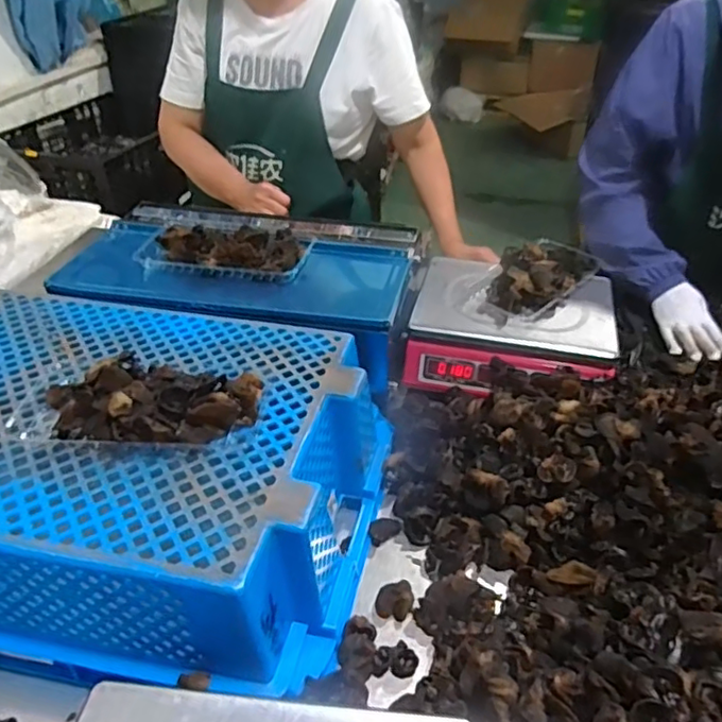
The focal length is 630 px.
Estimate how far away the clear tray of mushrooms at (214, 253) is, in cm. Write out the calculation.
Edges: (140, 250), (304, 260)
Real size ≈ 23.7 cm
Size in pixels = √((304 − 140)² + (260 − 250)²) = 164 px
Distance from the camera = focal length × real size ÷ size in pixels = 630 × 23.7 ÷ 164 = 91.0 cm
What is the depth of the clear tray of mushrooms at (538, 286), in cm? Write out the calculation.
Edges: (496, 322), (577, 248)
Real size ≈ 16.7 cm
Size in pixels = √((577 − 496)² + (322 − 248)²) = 110 px
Distance from the camera = focal length × real size ÷ size in pixels = 630 × 16.7 ÷ 110 = 95.6 cm
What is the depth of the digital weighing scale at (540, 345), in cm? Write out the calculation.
Edges: (406, 323), (620, 349)
Real size ≈ 33.3 cm
Size in pixels = √((620 − 406)² + (349 − 323)²) = 216 px
Distance from the camera = focal length × real size ÷ size in pixels = 630 × 33.3 ÷ 216 = 97.1 cm
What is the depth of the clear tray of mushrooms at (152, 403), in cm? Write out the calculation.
Edges: (42, 395), (260, 403)
Real size ≈ 22.2 cm
Size in pixels = √((260 − 42)² + (403 − 395)²) = 218 px
Distance from the camera = focal length × real size ÷ size in pixels = 630 × 22.2 ÷ 218 = 64.2 cm
